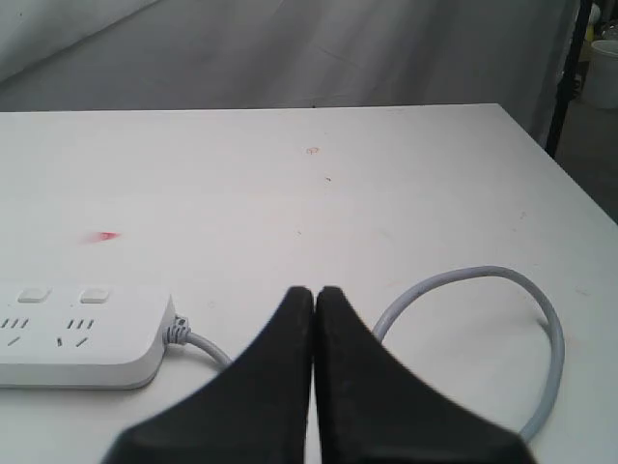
1. Could a small leftward step, from the camera's view, help line the gripper up with the switch at pixel (31,295)?
yes
2. Does hugging the right side of the frame give less or more clearance from the switch at pixel (31,295) than hugging the left side?
more
